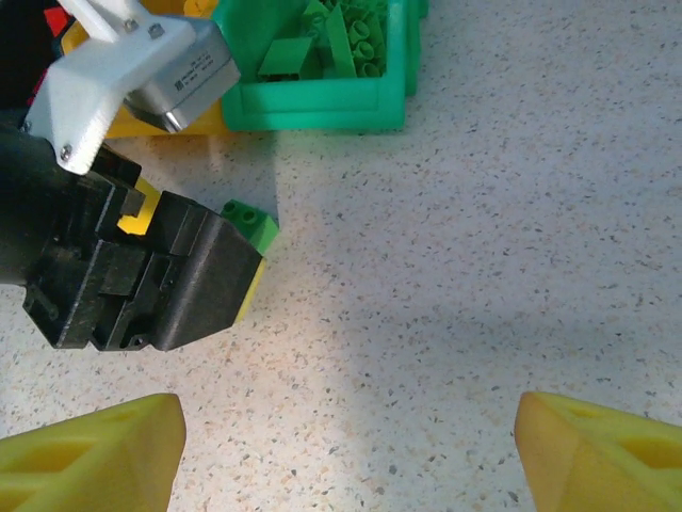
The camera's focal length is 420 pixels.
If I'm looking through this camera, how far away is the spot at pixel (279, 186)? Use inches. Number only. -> 11
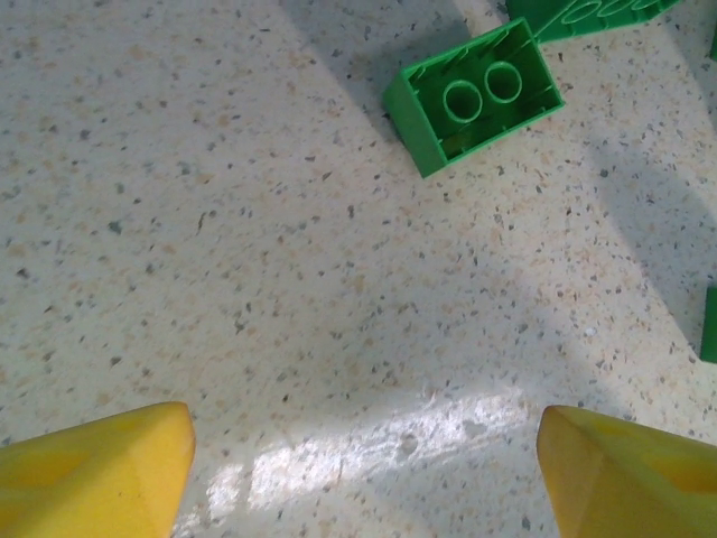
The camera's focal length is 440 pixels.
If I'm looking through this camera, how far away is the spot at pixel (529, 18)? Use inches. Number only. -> 6
